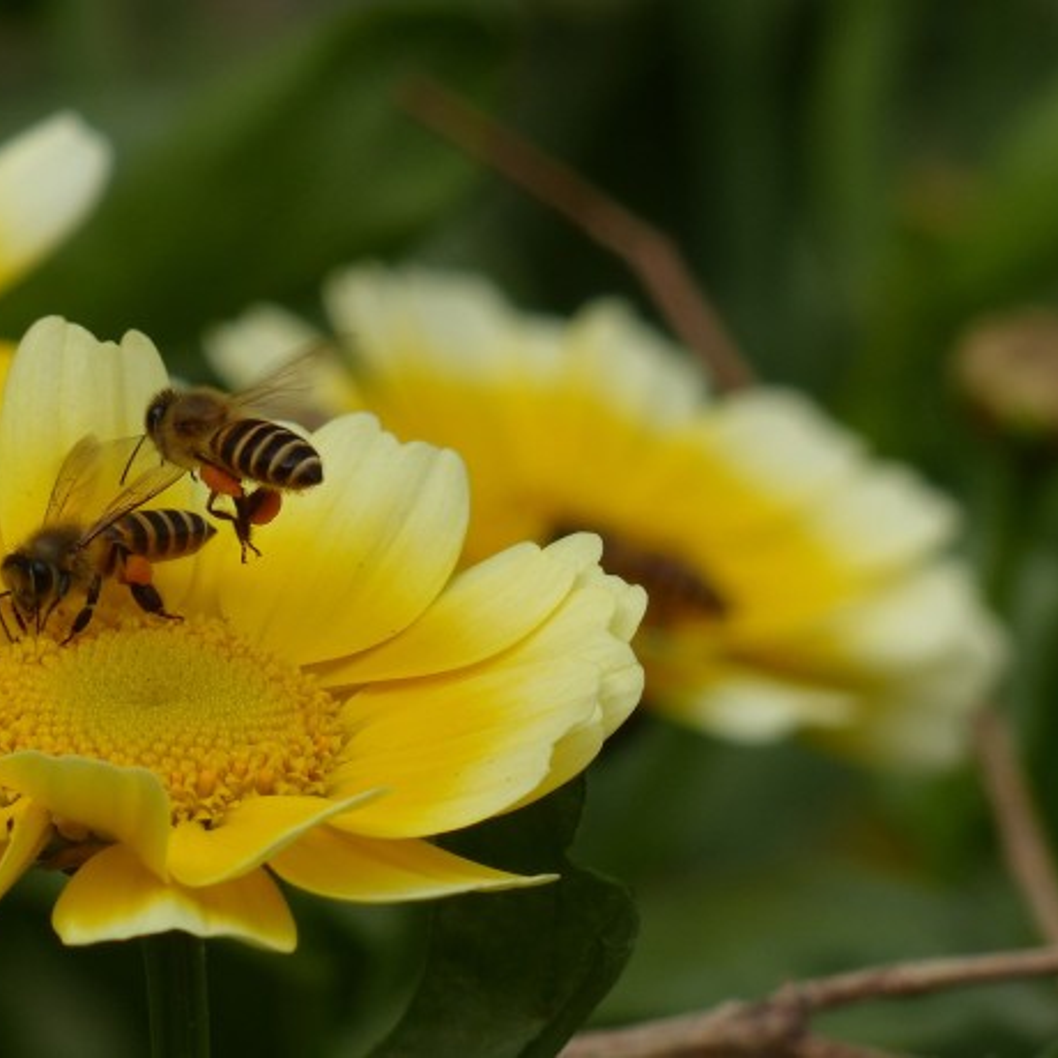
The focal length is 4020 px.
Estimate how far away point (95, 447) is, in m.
0.197
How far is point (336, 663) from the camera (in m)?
0.194
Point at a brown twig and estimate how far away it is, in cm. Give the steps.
Position in the image: (594, 221)
Opposite edges: (415, 79), (750, 369)
Size in pixels = sqrt((750 - 415)^2 + (369 - 79)^2) = 443 px
True size: about 3.4 cm
Distance from the camera = focal length * true size / size in pixels = 4020 * 3.4 / 443 = 30.9 cm
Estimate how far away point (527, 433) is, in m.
0.283
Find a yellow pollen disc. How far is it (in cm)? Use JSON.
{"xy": [162, 709], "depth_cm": 18.9}
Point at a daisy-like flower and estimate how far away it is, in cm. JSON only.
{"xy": [136, 700], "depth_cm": 19.0}
